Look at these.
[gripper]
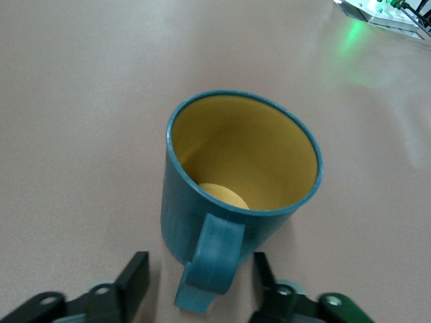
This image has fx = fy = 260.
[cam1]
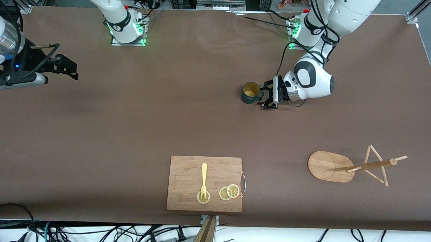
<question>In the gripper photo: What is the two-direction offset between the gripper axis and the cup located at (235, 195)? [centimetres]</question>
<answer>right 2.5 cm; up 3.3 cm</answer>
